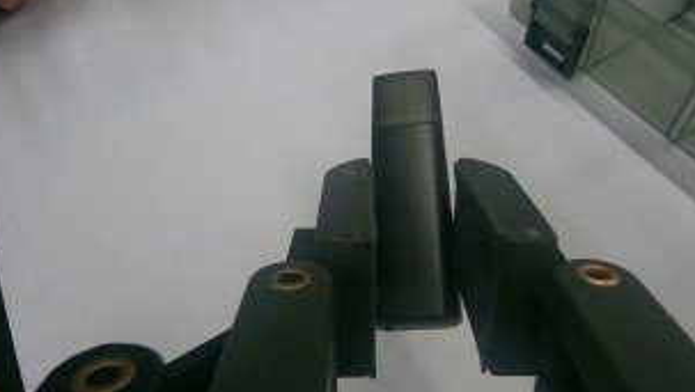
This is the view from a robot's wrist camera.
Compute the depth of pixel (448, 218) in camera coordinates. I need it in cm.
About 10.7cm

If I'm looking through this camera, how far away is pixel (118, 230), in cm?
About 20.1cm

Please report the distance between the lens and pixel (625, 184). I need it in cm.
About 17.7cm

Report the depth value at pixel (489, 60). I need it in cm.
About 22.0cm

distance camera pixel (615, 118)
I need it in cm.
About 19.3cm

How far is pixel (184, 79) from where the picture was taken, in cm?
About 24.2cm

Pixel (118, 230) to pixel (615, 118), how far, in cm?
About 20.2cm

